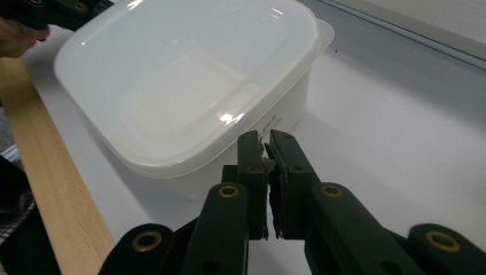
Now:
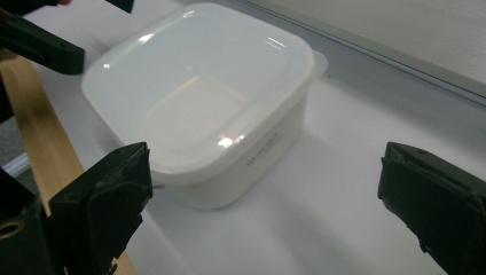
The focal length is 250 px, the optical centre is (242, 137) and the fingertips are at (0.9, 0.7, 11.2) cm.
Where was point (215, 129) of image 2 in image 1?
[206, 115]
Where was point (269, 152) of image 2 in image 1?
[267, 138]
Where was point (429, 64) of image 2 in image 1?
[451, 34]
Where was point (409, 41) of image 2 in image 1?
[429, 8]
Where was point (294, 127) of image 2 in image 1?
[294, 108]
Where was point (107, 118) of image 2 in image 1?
[86, 108]
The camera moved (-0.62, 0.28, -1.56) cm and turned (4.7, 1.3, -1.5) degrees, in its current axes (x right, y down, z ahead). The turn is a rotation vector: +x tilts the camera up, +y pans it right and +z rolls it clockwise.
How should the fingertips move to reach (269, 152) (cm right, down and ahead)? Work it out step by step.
Same point in image 1: (267, 138)
Lens distortion: small
With the camera's turn undone = (267, 138) rotated by (-4.7, -1.3, 1.5) degrees = (261, 159)
Parallax in x = 261 − 269 = -8 px, too small to triangulate
Depth ≈ 16.7 cm
Right of the camera = (x − centre x) × depth ÷ focal length = (269 − 242) × 16.7 ÷ 250 = 1.8 cm
Down from the camera = (y − centre y) × depth ÷ focal length = (152 − 137) × 16.7 ÷ 250 = 1.0 cm
Offset = (right, down, depth) − fingertips = (1.8, 1.0, 16.7) − (0.9, 0.7, 11.2) = (0.9, 0.3, 5.5) cm
Would closing now pinch that exact spot? no
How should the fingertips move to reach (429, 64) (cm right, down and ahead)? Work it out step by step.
Same point in image 1: (451, 34)
Lens distortion: small
With the camera's turn undone = (451, 34) rotated by (-4.7, -1.3, 1.5) degrees = (438, 64)
Parallax in x = 438 − 429 = 9 px, too small to triangulate
Depth ≈ 18.3 cm
Right of the camera = (x − centre x) × depth ÷ focal length = (429 − 242) × 18.3 ÷ 250 = 13.7 cm
Down from the camera = (y − centre y) × depth ÷ focal length = (64 − 137) × 18.3 ÷ 250 = -5.3 cm
Offset = (right, down, depth) − fingertips = (13.7, -5.3, 18.3) − (0.9, 0.7, 11.2) = (12.8, -6.0, 7.1) cm
Would closing now pinch that exact spot? no
